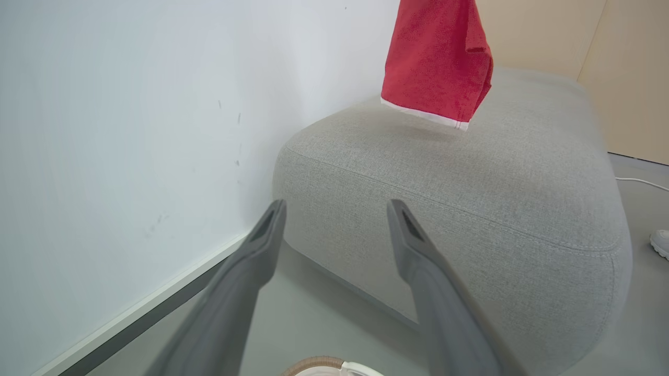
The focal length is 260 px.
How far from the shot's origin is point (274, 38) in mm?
536

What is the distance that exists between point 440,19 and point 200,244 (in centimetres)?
60.0

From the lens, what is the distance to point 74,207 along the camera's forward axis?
0.356m

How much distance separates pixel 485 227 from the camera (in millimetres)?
300

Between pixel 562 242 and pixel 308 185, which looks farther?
pixel 308 185

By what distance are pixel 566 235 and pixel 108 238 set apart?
0.654m

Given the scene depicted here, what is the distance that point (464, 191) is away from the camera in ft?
1.064

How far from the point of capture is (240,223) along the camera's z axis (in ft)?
2.029

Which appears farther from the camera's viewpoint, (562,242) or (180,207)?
(180,207)

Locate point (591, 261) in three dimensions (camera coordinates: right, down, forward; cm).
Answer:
(27.2, 6.7, 25.5)

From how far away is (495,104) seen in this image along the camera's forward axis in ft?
1.767

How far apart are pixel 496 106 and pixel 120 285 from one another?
2.698 ft

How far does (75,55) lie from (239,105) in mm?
260

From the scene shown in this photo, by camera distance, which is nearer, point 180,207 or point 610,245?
point 610,245

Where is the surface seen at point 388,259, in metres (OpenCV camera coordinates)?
(0.077, 0.091, 0.377)

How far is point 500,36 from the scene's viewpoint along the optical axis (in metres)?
1.082

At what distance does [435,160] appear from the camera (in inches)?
14.40
